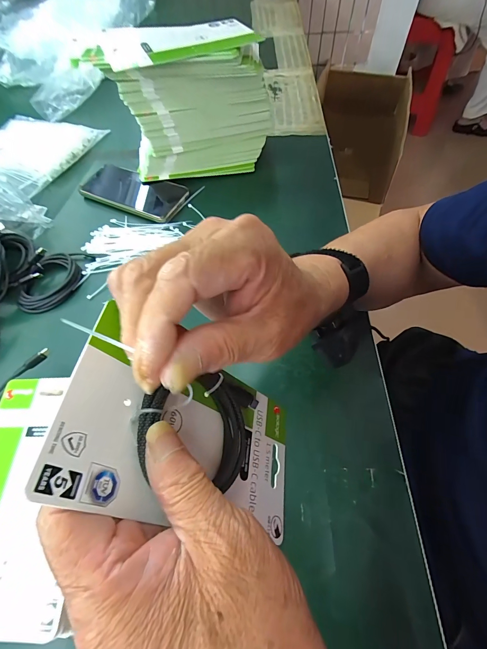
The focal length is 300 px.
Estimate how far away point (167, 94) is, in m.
0.365
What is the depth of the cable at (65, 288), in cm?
38.8
